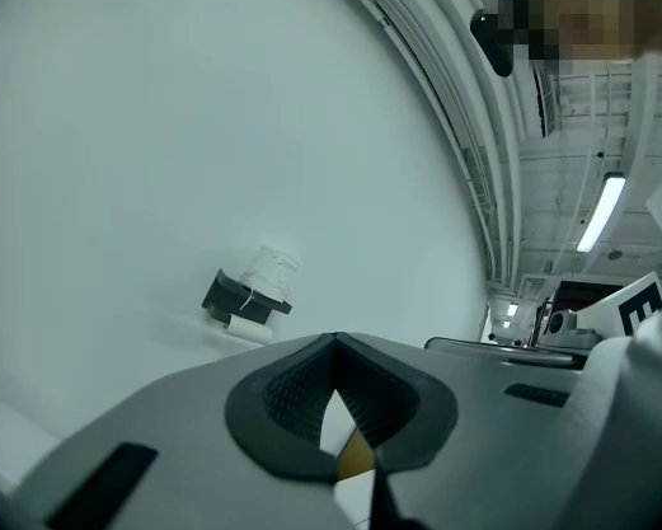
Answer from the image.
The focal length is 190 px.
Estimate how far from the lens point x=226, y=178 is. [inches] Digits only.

14.4

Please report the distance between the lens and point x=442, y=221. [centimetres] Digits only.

116.4

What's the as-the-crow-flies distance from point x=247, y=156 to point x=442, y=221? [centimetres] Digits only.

123.1

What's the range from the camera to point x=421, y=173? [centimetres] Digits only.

92.1

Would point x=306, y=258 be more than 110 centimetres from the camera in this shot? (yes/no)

no

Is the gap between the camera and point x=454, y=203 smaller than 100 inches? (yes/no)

yes

